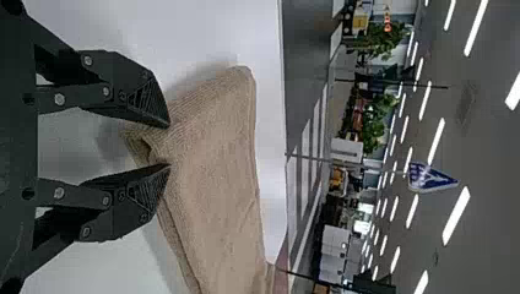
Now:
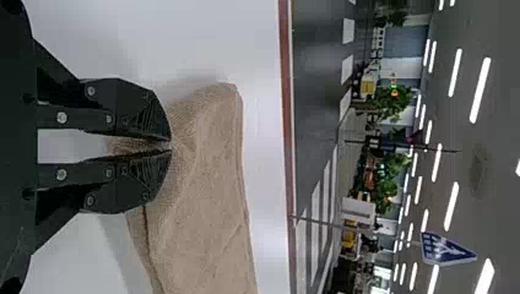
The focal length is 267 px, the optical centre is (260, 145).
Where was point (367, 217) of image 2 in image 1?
[354, 156]
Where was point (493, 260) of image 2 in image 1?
[470, 187]
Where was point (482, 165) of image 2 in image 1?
[471, 99]
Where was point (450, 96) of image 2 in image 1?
[446, 29]
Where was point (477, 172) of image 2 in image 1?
[465, 106]
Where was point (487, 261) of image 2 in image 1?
[464, 188]
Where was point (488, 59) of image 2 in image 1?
out of view
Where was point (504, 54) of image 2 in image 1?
out of view
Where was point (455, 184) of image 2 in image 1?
[441, 121]
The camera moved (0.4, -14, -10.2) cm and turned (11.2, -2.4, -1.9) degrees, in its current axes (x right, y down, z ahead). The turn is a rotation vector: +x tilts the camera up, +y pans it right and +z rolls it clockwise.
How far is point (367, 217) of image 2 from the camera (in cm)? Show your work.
In image 1: (354, 156)
Lens distortion: small
Corrected for the turn = (354, 156) rotated by (-11.2, 2.4, 1.9) degrees = (368, 214)
Parallax in y = 214 − 217 = -3 px, too small to triangulate
Depth by eye ≈ 742.1 cm
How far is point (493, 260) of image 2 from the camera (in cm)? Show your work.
In image 1: (470, 187)
Lens distortion: small
Corrected for the turn = (470, 187) rotated by (-11.2, 2.4, 1.9) degrees = (499, 254)
Parallax in x = 499 − 493 = 6 px, too small to triangulate
Depth by eye ≈ 398.2 cm
